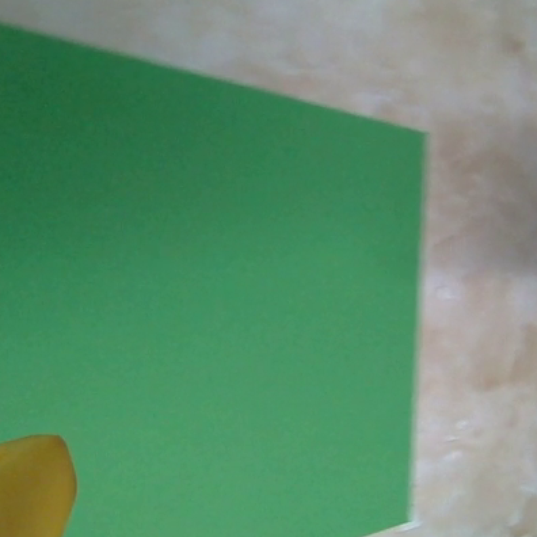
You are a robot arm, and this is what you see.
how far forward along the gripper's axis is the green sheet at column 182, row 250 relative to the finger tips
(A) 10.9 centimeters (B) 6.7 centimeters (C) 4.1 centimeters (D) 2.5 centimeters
(A)
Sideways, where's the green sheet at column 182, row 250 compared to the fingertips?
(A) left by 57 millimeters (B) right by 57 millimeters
(A)
